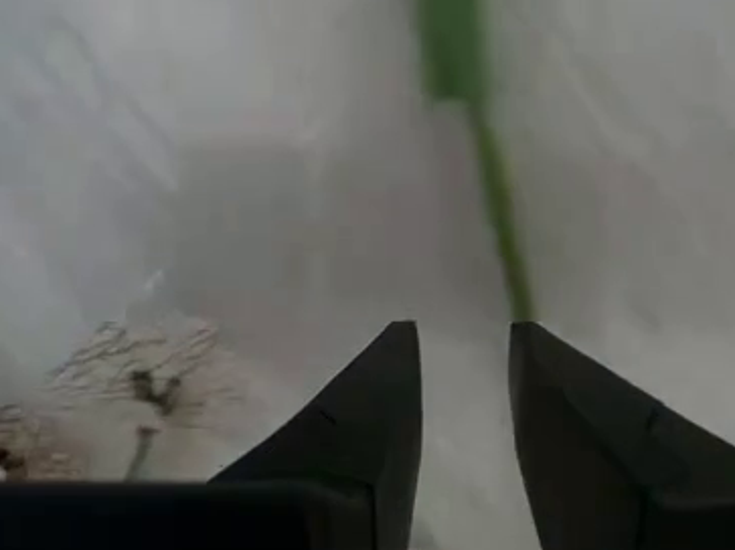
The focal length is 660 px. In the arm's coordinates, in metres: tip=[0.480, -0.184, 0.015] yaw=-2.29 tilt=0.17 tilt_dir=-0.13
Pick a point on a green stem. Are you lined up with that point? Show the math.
Green stem: pixel (460, 92)
Going straight down, the gripper lands at: (470, 321)
Error right in the image ≈ -0.002 m
Error up in the image ≈ 0.041 m
Image right, in the arm's axes = (cos(yaw), sin(yaw)) = (cos(-2.29), sin(-2.29)) = (-0.659, -0.752)
Image up, in the arm's axes = (-sin(yaw), cos(yaw)) = (0.752, -0.659)
Move = error right * image right + error up * image up = -0.002 * (-0.659, -0.752) + 0.041 * (0.752, -0.659) = (0.032, -0.026) m
Target = tip + move = (0.480, -0.184) + (0.032, -0.026) = (0.512, -0.210) m
Distance to move = sqrt(0.032^2 + (-0.026)^2) = 0.041 m
Lined up (within 0.02 m)? 0.041 >= 0.02, so no
